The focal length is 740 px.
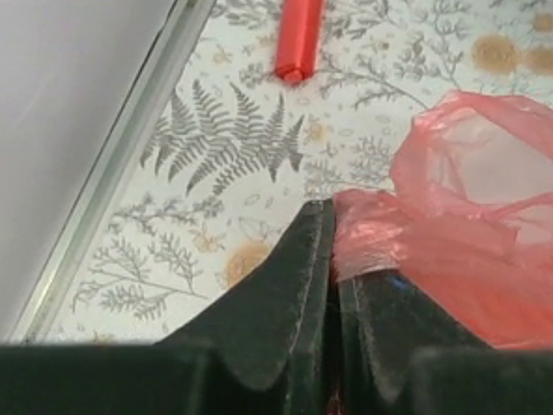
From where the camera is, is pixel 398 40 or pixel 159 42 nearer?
pixel 398 40

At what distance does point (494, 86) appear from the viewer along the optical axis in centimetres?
57.7

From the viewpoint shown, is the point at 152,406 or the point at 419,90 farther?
the point at 419,90

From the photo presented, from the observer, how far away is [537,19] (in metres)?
0.60

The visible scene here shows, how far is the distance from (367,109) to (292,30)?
0.09 m

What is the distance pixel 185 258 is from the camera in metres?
0.55

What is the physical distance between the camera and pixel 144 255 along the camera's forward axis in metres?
0.56

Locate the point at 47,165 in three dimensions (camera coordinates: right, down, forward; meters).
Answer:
(-0.168, -0.032, 0.558)

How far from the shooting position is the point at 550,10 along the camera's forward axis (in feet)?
1.97

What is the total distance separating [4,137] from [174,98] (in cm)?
15.0

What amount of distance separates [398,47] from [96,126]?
258 mm

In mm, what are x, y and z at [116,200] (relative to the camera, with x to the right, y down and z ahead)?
(-121, -6, 575)

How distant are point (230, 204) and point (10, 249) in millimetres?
159

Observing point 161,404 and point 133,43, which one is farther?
point 133,43

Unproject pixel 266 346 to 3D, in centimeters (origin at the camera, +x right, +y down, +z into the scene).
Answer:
(-0.1, 1.5, 8.1)

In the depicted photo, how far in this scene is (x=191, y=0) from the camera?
66.1 cm

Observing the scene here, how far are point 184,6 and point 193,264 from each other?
24.9 centimetres

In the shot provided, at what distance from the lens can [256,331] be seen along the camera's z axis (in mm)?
85

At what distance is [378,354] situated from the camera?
75mm

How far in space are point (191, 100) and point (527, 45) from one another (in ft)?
0.93

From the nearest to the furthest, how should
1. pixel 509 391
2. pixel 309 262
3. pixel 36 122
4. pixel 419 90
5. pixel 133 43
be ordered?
1. pixel 509 391
2. pixel 309 262
3. pixel 36 122
4. pixel 419 90
5. pixel 133 43

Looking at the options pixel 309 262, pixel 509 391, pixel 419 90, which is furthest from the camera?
pixel 419 90

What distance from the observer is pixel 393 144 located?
1.865 ft
